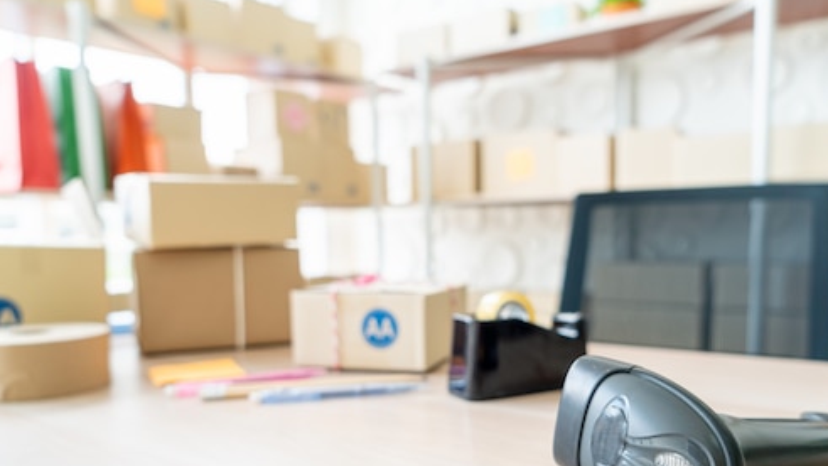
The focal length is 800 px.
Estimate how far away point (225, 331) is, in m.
0.834
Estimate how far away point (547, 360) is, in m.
0.636
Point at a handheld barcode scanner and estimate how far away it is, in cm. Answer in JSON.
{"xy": [682, 443], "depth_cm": 39.3}
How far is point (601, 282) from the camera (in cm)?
105.5
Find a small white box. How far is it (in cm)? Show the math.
Pixel: (206, 210)
Edge pixels: (122, 206), (295, 213)
Size in pixels = √((295 - 122)² + (213 - 206)²) = 173 px
Real size ≈ 17.7 cm
Distance from the camera = focal length · real size / size in pixels = 800 · 17.7 / 173 = 81.8 cm
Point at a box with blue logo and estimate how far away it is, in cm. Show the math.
Pixel: (375, 325)
Edge pixels: (292, 328), (462, 309)
Size in pixels = √((462 - 292)² + (328 - 309)²) = 171 px
Real size ≈ 15.0 cm
Distance from the camera = focal length · real size / size in pixels = 800 · 15.0 / 171 = 70.2 cm
